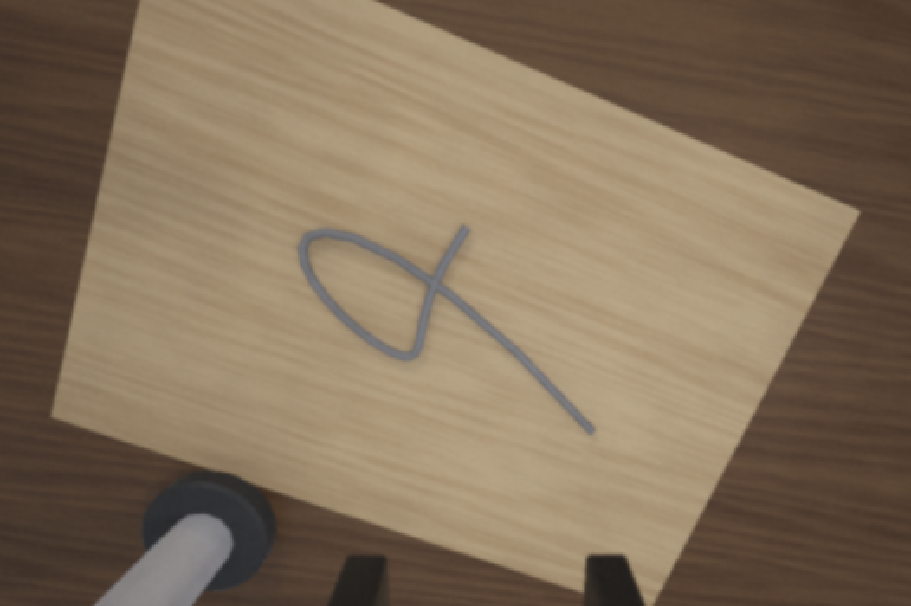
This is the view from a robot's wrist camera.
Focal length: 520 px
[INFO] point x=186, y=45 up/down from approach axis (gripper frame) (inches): 6.2 up
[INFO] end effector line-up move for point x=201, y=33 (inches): 6.9 left, 6.5 up
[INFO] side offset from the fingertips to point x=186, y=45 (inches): 7.3 left
